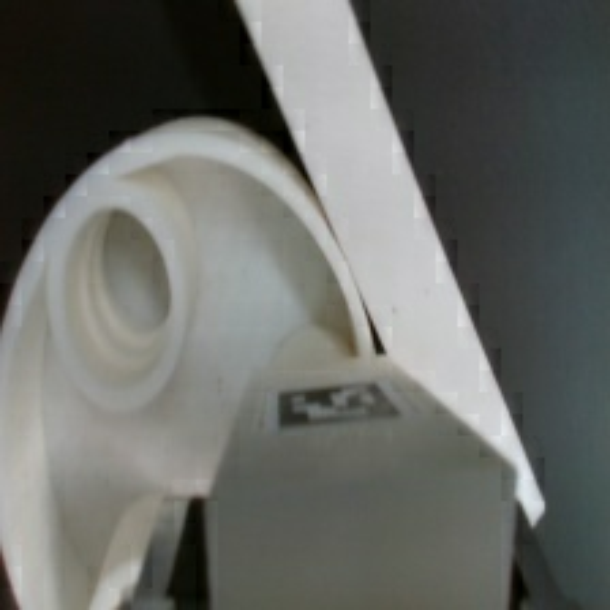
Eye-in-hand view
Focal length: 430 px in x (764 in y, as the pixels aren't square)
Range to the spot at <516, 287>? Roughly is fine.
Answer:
Approx. 0.15 meters
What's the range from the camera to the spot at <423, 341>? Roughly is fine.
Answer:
Approx. 0.11 meters
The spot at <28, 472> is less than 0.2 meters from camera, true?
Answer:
Yes
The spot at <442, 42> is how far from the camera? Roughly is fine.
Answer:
Approx. 0.13 meters
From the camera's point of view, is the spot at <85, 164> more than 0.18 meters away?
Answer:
No
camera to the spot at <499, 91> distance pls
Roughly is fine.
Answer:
Approx. 0.14 meters
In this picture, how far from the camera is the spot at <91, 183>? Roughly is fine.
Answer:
Approx. 0.11 meters
